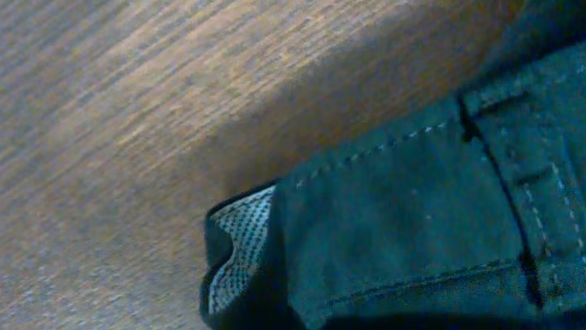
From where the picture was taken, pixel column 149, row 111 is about 104 mm away.
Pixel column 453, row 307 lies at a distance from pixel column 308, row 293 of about 37 mm.
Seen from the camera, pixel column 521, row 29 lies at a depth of 100 mm.
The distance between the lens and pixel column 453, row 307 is 100 mm.
